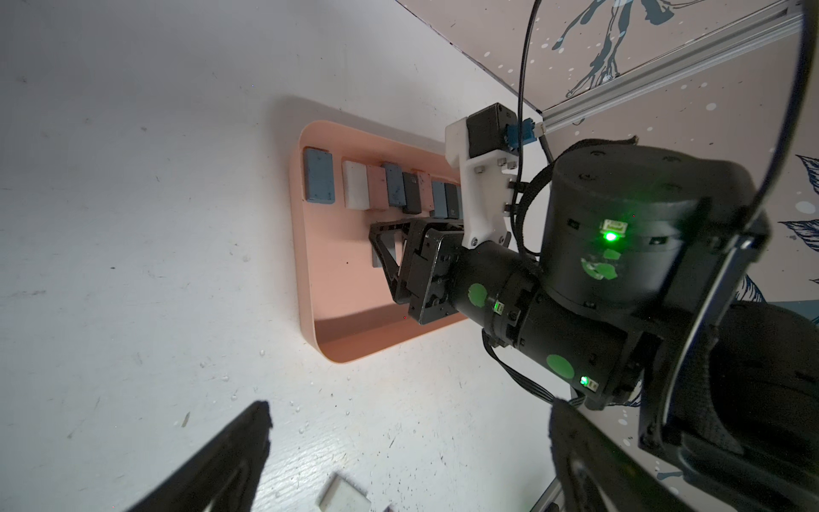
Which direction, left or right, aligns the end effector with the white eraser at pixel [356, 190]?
left
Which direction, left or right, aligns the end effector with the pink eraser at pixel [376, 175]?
left
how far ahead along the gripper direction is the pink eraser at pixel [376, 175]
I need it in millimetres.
Still 246 mm.
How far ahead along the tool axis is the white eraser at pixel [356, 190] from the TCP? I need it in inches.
Estimated 8.6 in.
